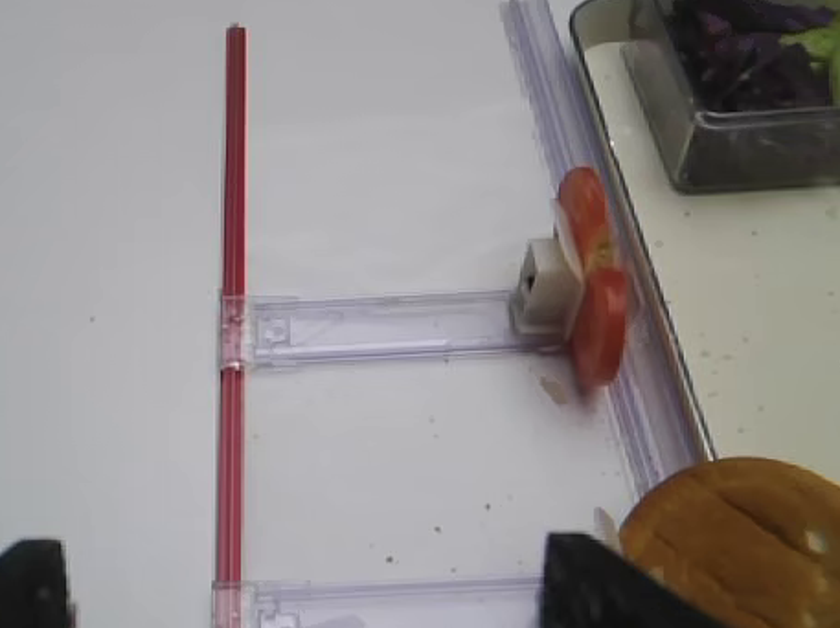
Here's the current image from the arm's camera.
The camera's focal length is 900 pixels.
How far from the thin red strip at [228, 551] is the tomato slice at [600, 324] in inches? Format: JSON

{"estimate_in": 6.6}

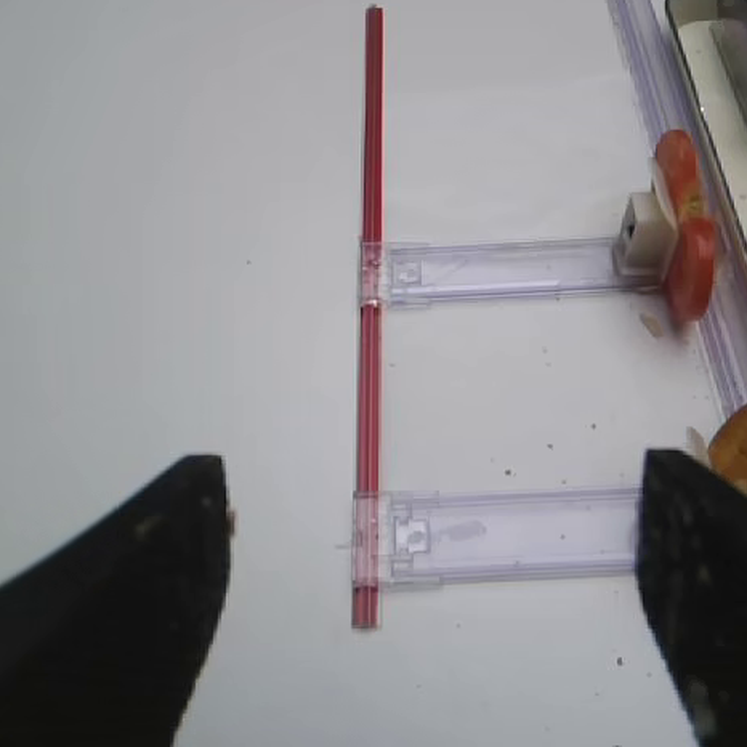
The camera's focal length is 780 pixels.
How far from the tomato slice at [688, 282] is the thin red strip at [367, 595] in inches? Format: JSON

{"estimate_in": 7.5}

